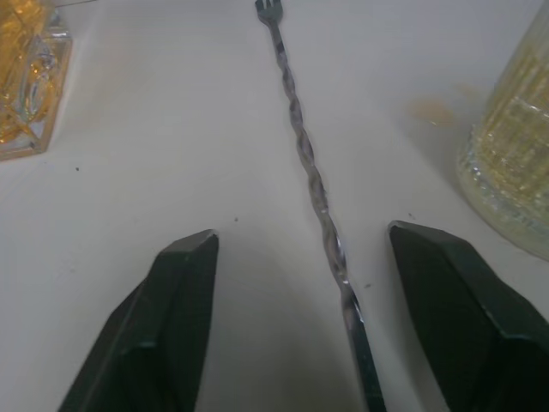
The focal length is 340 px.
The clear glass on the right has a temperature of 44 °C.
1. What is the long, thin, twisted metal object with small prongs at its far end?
It looks like a bar spoon or cocktail stirrer with a small fork on one end.
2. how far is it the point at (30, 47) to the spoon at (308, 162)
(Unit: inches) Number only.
4.8
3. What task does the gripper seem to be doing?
It seems to be lining up to pick up a bar stirrer from a white surface.
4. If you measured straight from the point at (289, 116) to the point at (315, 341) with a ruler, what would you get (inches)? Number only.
3.3
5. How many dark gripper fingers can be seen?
Two fingers
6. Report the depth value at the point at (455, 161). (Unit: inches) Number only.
4.8
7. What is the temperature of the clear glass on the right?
The clear glass on the right is at 44 °C.
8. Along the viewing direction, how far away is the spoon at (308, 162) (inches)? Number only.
4.8
